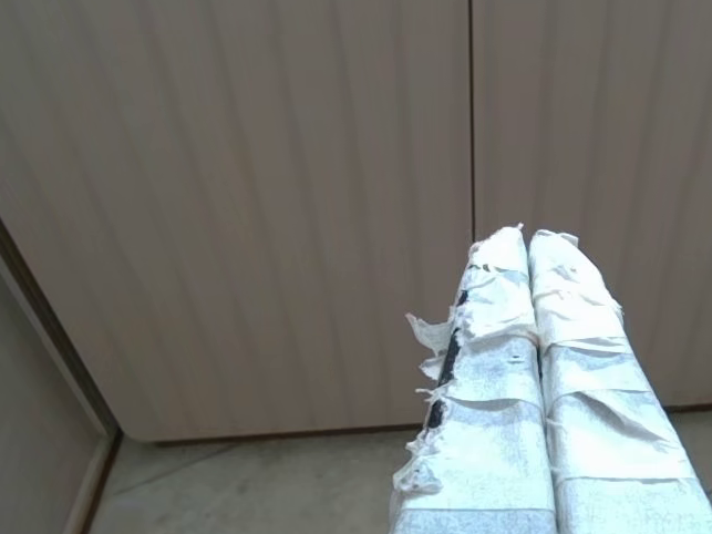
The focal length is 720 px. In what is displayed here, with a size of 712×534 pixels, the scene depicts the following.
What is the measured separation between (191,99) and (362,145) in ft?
0.45

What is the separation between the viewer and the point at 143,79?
0.59m

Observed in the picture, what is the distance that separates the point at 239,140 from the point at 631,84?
0.32m

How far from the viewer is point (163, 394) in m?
0.85

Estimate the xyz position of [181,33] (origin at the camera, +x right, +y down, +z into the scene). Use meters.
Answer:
(-0.125, -0.170, 0.561)

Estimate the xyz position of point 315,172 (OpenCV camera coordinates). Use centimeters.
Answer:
(-3.4, -8.0, 63.4)

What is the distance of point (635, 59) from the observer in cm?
54.9

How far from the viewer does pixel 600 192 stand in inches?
24.97

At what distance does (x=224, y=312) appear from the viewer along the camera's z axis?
2.488ft

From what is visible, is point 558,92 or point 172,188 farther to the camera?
point 172,188

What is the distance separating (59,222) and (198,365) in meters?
0.21

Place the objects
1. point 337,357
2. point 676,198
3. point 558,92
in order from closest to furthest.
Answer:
point 558,92 < point 676,198 < point 337,357

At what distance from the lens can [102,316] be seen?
2.544 ft

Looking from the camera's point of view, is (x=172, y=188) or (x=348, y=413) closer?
(x=172, y=188)

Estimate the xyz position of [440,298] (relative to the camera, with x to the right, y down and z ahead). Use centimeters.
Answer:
(8.5, 3.2, 72.8)

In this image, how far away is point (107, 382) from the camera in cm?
84.9

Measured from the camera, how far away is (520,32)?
0.54m

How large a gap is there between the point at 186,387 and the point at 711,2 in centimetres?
64.9

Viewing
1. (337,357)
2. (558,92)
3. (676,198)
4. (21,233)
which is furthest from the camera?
(337,357)

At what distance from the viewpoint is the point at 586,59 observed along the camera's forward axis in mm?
551

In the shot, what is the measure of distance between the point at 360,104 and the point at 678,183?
0.955 feet

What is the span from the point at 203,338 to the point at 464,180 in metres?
0.33

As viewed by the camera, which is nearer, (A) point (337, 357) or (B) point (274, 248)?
(B) point (274, 248)
